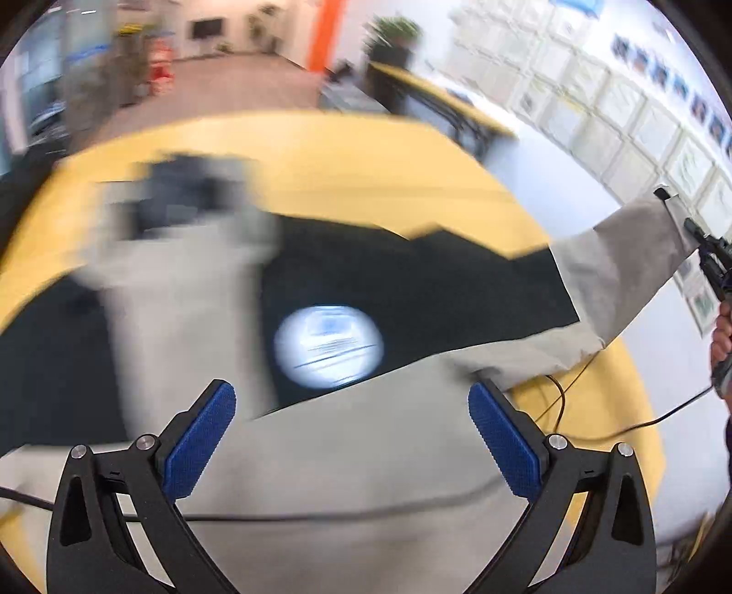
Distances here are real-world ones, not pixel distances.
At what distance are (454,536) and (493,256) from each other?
0.358 metres

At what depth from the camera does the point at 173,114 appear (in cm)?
203.7

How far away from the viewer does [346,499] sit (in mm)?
168

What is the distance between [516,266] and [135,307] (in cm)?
48.5

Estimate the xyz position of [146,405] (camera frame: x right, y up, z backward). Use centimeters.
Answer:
(-16.0, -8.0, -16.5)

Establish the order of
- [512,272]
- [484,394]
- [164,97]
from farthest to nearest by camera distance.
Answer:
[164,97] > [512,272] > [484,394]

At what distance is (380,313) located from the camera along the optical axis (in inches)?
10.68

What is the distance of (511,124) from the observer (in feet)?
4.504

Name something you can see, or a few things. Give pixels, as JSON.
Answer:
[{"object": "yellow table", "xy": [357, 155]}, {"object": "thin black cable", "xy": [640, 426]}]

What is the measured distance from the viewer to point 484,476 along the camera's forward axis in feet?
0.639

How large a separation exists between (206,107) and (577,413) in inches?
137.71

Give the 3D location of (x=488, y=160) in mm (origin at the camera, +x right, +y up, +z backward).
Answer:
(933, 990, -1628)

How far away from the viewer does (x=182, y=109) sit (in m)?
2.123

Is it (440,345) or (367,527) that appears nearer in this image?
(367,527)

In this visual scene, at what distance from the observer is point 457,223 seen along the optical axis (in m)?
0.417

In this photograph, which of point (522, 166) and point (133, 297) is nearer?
point (133, 297)

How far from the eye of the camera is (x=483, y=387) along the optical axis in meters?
0.100

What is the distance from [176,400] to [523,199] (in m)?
1.931
